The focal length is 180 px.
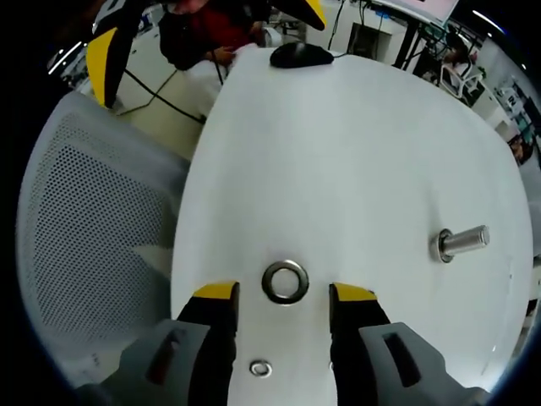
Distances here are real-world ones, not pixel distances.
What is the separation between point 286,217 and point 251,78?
0.704 ft

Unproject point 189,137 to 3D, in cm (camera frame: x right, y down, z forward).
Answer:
(-63.2, -51.2, 113.6)

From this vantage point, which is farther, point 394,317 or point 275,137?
point 275,137

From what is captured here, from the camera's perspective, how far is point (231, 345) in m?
0.069

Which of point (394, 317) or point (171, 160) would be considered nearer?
point (394, 317)

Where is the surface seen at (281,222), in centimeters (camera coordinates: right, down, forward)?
(0.4, 1.2, 14.3)

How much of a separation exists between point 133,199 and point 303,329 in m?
0.189

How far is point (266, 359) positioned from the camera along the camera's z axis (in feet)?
0.347

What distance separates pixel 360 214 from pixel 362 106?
0.147 meters

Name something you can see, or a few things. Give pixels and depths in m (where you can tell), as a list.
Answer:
- mesh chair [93,236]
- big washer [284,282]: 0.127 m

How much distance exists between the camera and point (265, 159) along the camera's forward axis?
16.2 cm

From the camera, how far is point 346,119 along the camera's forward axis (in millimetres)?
178

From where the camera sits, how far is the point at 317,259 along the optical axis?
5.20 inches

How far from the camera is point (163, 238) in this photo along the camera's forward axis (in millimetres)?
155

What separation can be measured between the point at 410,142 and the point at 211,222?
24.1 cm

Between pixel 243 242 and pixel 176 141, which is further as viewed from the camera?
pixel 176 141

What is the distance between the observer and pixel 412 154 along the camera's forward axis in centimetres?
16.1

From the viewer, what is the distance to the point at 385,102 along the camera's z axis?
19.1cm
